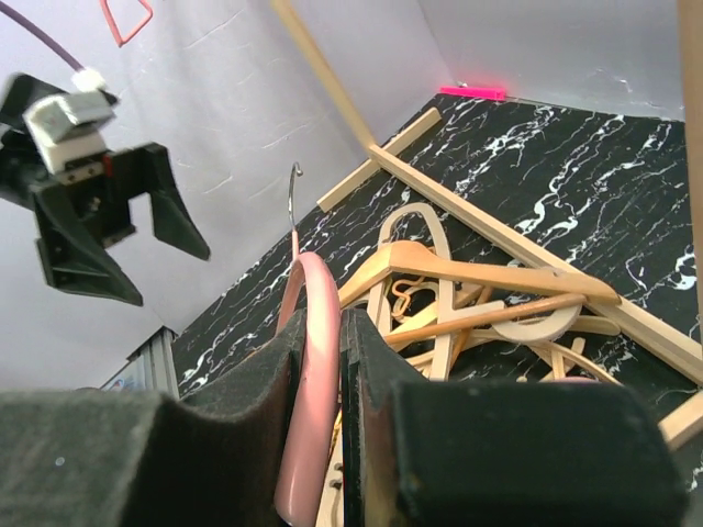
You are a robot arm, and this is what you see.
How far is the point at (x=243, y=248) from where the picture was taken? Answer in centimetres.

approximately 81.4 cm

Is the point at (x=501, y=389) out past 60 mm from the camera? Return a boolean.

false

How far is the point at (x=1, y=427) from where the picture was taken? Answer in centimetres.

approximately 3.1 cm

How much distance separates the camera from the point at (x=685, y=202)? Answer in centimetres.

approximately 42.2 cm

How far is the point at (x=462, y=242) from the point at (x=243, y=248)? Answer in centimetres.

approximately 43.4 cm

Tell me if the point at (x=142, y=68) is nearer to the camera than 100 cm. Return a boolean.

true

